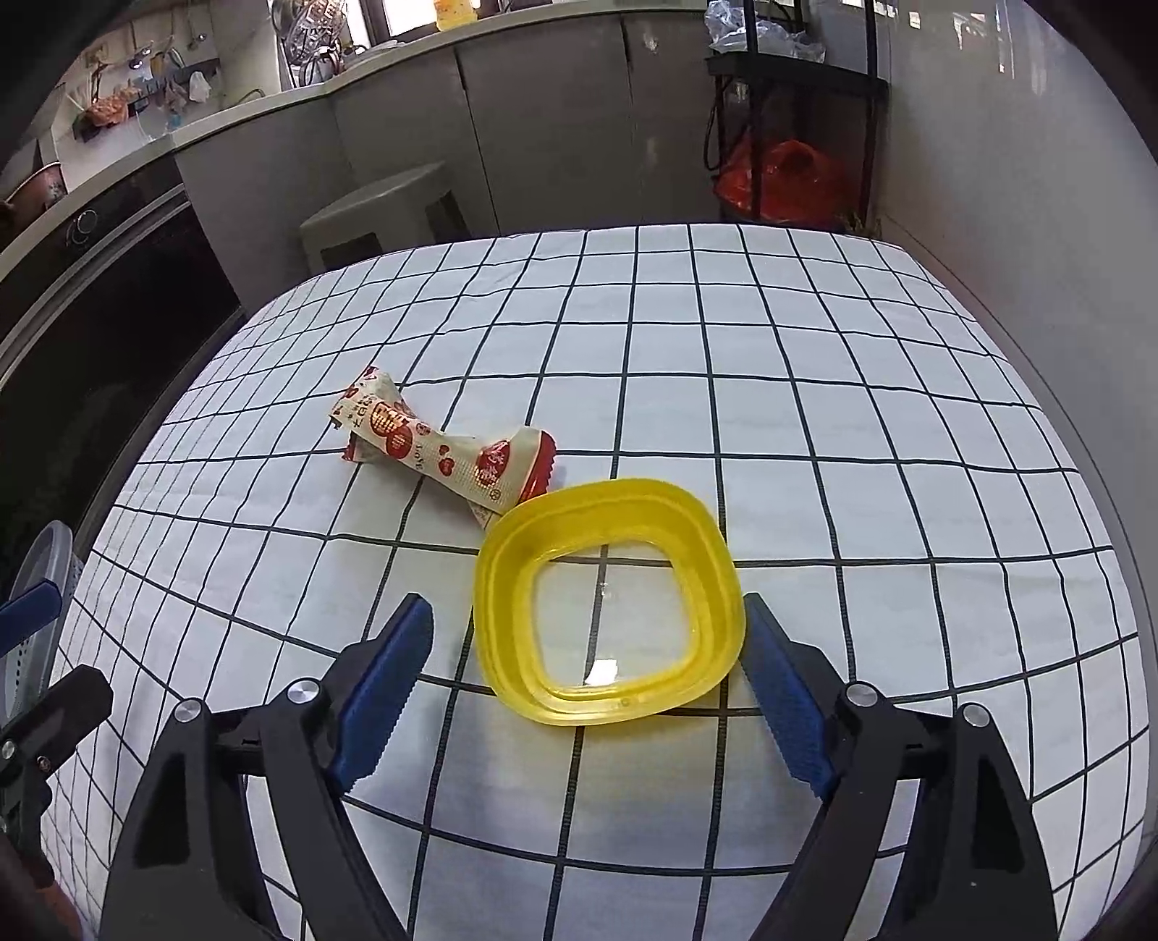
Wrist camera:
**Question:** Which way should the red bag at pixel (805, 187) slide to get closer to the centre of the photo, left or right? Return JSON.
**Answer:** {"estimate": "left"}

**Question:** Pulling the red bag at pixel (805, 187) to centre it in the picture: is the trailing edge its left or right side? Return JSON.
**Answer:** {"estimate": "right"}

